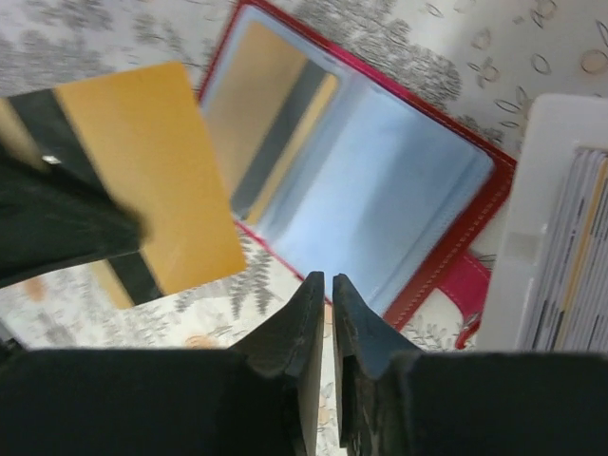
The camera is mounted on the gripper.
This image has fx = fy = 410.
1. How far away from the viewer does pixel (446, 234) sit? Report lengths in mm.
168 mm
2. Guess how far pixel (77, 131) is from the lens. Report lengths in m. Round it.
0.12 m
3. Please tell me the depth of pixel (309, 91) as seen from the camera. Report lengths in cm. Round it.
19 cm
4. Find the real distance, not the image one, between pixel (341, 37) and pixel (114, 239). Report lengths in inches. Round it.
5 in
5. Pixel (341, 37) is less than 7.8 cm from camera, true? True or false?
false
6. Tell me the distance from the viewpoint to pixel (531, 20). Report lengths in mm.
150 mm
